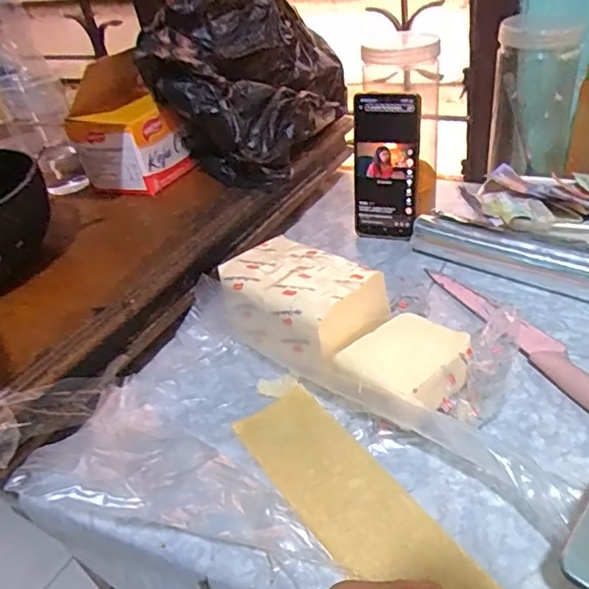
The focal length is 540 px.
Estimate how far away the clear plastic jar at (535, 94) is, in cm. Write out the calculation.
Edges: (542, 18), (525, 175)
Real size ≈ 19.0 cm
Size in the image = √((542 − 525)² + (175 − 18)²) = 158 px
Distance = focal length × real size / size in the image = 540 × 19.0 / 158 = 64.9 cm
